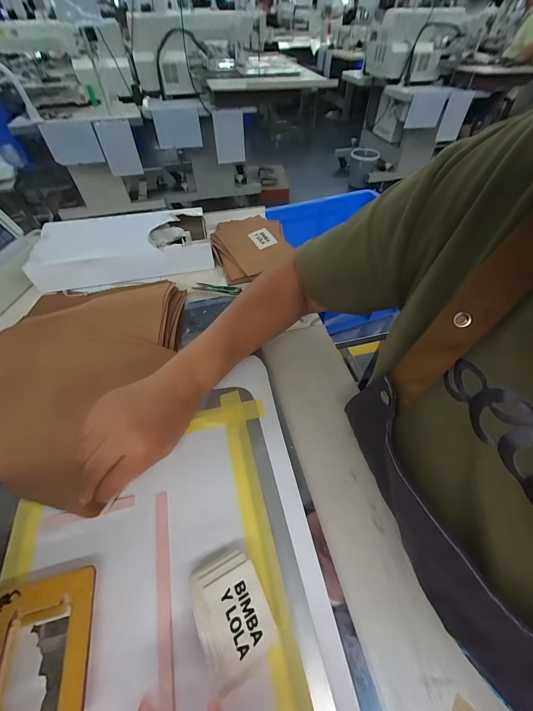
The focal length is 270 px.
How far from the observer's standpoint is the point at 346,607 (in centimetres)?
23.9

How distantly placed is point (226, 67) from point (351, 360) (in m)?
2.349

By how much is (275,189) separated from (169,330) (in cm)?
262.2

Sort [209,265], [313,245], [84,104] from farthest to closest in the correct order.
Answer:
[84,104]
[209,265]
[313,245]

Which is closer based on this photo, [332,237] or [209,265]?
[332,237]

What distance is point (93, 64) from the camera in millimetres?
1697

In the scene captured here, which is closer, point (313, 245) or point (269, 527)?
point (269, 527)

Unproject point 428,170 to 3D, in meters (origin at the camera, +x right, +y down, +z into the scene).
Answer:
(0.125, -0.143, 0.209)

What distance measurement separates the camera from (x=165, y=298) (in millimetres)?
425

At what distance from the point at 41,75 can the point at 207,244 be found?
97.52 inches

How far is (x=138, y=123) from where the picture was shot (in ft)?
5.819

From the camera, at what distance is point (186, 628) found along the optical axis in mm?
213

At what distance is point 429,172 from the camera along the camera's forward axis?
0.680ft

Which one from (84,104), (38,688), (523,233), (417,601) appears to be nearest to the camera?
(523,233)

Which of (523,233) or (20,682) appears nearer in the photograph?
(523,233)

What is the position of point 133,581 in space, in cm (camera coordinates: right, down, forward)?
(-11.4, 19.4, 23.3)

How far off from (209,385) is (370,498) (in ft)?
0.700

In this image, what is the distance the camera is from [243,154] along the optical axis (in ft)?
6.897

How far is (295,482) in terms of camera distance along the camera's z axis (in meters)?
0.283

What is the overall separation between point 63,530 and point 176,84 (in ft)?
8.418

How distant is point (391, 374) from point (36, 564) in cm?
35.3

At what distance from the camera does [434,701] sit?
0.208m

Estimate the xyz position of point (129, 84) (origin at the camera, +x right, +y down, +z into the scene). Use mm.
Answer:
(-934, -1856, 1860)
